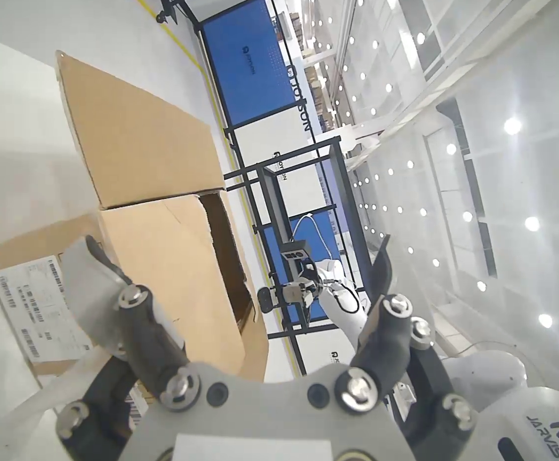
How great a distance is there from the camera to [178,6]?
8.506 ft

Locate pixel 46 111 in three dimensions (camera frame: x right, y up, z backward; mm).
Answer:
(-327, 167, -294)

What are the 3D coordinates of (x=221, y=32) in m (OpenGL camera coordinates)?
(-0.764, 2.614, -2.962)

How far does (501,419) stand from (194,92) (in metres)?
3.129

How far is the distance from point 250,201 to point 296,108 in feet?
4.511

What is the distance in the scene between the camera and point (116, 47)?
55.48 inches

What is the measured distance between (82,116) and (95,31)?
5.855 ft

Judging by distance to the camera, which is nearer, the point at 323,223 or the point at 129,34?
the point at 129,34

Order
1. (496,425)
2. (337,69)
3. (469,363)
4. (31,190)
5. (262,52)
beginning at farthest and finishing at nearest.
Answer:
(337,69)
(262,52)
(469,363)
(496,425)
(31,190)

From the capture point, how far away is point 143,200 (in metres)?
0.225

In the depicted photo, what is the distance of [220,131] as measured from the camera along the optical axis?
10.082ft

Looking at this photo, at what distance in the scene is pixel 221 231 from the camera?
47.4 centimetres

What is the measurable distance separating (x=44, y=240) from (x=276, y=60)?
11.479 feet

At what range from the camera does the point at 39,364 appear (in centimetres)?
21.5

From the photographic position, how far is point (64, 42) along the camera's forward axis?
101.5 cm

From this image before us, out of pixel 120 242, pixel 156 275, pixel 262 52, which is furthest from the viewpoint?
pixel 262 52

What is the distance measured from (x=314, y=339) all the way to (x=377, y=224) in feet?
14.251

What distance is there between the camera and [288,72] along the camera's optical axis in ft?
9.632

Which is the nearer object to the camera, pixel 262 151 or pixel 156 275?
pixel 156 275

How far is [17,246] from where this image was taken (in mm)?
194

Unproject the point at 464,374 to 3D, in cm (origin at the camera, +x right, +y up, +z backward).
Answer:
(40.6, -31.5, -50.6)

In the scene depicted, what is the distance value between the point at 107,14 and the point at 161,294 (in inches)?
84.07

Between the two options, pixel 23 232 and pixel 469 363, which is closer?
pixel 23 232
